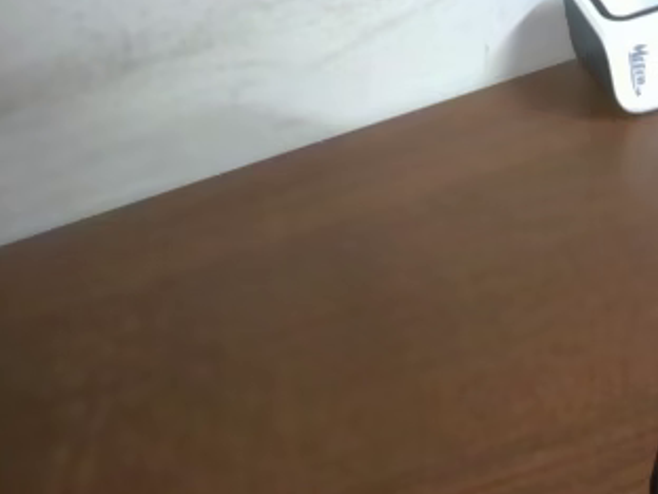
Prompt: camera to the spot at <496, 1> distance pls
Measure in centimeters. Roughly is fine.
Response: Approximately 58 centimetres

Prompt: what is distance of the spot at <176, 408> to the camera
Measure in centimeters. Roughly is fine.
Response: Approximately 39 centimetres

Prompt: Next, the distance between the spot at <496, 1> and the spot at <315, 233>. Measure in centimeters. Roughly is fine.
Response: Approximately 27 centimetres

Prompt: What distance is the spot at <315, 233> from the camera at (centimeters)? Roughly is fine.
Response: Approximately 50 centimetres

